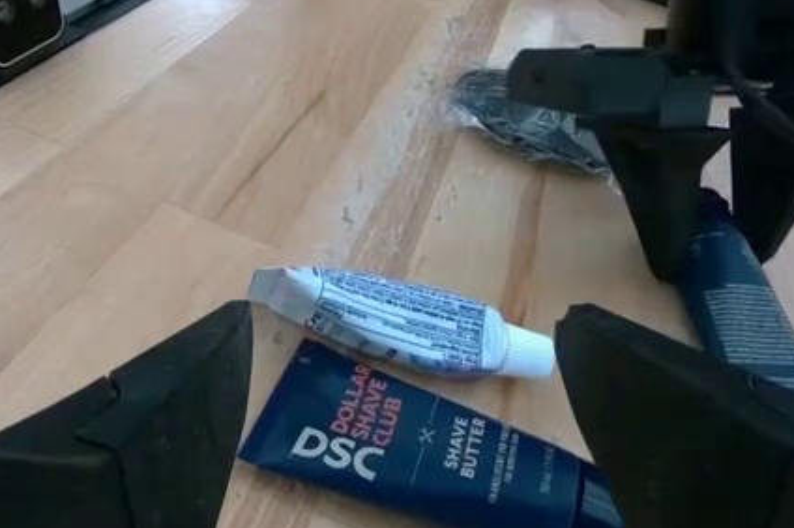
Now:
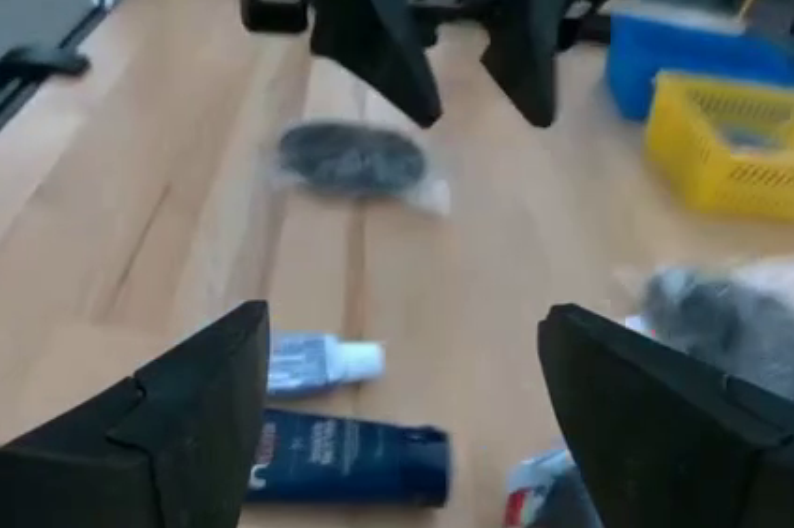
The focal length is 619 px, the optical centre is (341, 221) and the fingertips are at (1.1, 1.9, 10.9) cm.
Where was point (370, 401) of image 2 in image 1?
[529, 408]
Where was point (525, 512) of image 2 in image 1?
out of view
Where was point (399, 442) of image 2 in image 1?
[576, 478]
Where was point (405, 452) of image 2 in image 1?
[582, 493]
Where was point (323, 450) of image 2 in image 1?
[463, 456]
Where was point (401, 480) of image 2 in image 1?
out of view
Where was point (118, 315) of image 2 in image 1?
[235, 215]
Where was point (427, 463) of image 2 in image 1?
[608, 520]
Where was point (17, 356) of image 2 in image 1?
[110, 228]
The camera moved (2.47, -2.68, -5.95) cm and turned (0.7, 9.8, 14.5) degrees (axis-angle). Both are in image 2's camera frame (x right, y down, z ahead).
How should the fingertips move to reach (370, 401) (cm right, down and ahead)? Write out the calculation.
Match in image 1: (529, 408)
Lens distortion: small
With the camera's turn undone = (529, 408) rotated by (-0.7, -9.8, -14.5) degrees = (459, 370)
Shift in x = 459 - 370 = 89 px
Pixels from centre = 459 - 341 = 118 px
Depth = (focal length · move right - pixels from centre · move ahead) / shift = (619 · 2.47 - 118 · (-5.95)) / 89 = (1528.93 - (-702.1)) / 89 = 2231.03 / 89 = 25.1 cm
Right of the camera = (x - centre x) · depth / focal length = (370 - 341) · 25.1 / 619 = 1.2 cm
Down from the camera = (y - centre y) · depth / focal length = (401 - 221) · 25.1 / 619 = 7.3 cm
Offset = (right, down, depth) - fingertips = (1.2, 7.3, 25.1) - (1.1, 1.9, 10.9) = (0.1, 5.4, 14.2) cm
Between the fingers? no
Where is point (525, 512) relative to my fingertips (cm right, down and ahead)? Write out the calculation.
Match in image 1: out of view, so can't triangulate
Depth by eye ≈ 21.8 cm
Right of the camera = (x - centre x) · depth / focal length = (525 - 341) · 21.8 / 619 = 6.5 cm
Down from the camera = (y - centre y) · depth / focal length = (512 - 221) · 21.8 / 619 = 10.2 cm
Offset = (right, down, depth) - fingertips = (6.5, 10.2, 21.8) - (1.1, 1.9, 10.9) = (5.4, 8.3, 10.9) cm
Between the fingers? no
